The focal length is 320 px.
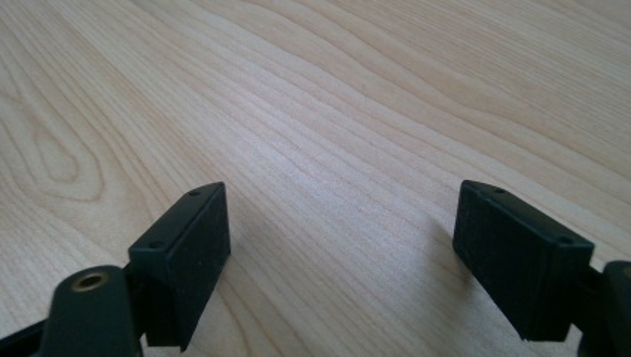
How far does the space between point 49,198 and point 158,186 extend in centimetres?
3.7

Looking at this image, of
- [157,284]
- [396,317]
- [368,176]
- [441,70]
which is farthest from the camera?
[441,70]

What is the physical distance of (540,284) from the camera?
62 millimetres

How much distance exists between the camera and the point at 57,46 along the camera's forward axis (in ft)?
0.49

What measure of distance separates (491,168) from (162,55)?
0.15m

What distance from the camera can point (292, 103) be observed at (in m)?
0.14

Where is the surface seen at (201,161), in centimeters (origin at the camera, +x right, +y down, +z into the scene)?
(-4.2, -0.6, 12.1)

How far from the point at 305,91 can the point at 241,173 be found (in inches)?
1.83

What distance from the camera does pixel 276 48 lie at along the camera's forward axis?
5.99 inches

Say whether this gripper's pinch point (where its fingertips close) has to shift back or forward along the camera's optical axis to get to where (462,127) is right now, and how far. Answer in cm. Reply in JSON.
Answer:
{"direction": "forward", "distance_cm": 1.8}

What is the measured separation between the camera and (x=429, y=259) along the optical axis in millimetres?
104

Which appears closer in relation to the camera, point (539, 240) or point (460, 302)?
point (539, 240)

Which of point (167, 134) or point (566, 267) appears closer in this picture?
point (566, 267)

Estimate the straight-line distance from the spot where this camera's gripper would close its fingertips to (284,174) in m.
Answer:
0.02

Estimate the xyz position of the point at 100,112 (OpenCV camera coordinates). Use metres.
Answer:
(-0.087, -0.027, 0.131)

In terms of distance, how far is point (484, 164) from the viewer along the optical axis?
12.3 cm

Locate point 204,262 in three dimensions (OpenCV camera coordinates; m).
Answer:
(-0.025, 0.019, 0.073)

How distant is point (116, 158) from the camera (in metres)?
0.12

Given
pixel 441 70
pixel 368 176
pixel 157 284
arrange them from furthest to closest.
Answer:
pixel 441 70 > pixel 368 176 > pixel 157 284

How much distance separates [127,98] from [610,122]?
0.662 feet

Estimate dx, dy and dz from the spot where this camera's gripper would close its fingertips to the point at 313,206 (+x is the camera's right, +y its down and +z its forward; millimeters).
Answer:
(-9, 3, 0)

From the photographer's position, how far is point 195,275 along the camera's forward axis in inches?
2.71

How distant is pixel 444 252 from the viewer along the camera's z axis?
0.11 m

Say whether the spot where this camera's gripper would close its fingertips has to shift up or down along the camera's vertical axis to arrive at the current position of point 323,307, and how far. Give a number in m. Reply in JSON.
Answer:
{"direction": "down", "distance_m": 0.032}

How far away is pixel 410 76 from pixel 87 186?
13.6cm

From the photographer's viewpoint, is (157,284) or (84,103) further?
(84,103)

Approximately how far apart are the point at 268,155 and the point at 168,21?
0.319 ft
